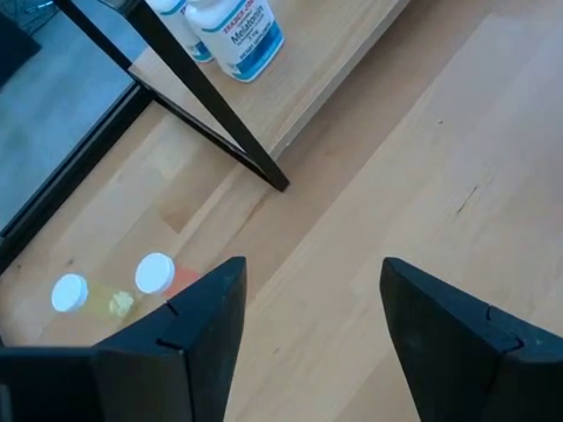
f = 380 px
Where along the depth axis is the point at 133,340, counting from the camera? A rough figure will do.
6 centimetres
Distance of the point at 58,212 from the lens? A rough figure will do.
38 centimetres
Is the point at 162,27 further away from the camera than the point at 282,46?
no
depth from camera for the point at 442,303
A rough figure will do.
8 centimetres
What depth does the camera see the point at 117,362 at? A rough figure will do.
4 centimetres
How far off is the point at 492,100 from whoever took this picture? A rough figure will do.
28 centimetres
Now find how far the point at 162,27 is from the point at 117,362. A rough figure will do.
17 centimetres
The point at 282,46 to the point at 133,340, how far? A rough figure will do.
30 centimetres
